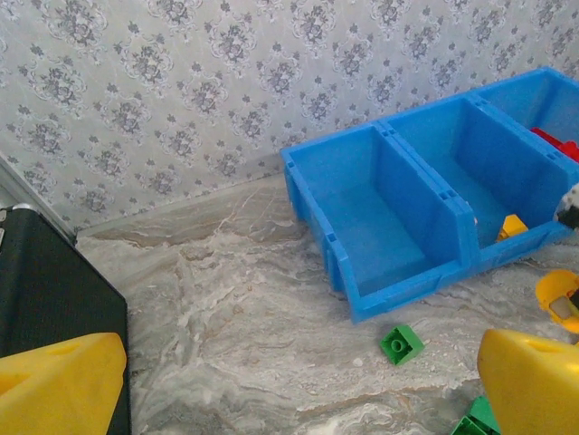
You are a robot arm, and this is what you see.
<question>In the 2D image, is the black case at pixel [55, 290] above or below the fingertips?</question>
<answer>The black case at pixel [55, 290] appears above the fingertips in the 2D image.</answer>
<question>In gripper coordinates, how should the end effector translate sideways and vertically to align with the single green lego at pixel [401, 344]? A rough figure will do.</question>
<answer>It's 0.12 m right and 0.23 m down.</answer>
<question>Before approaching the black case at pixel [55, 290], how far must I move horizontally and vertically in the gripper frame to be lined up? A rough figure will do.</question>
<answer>It's 0.22 m left and 0.13 m down in the gripper's frame.</answer>
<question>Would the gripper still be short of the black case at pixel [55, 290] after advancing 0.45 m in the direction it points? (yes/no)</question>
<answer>No.</answer>
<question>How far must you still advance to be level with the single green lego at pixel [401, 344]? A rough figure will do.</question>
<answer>Approximately 0.23 m.</answer>
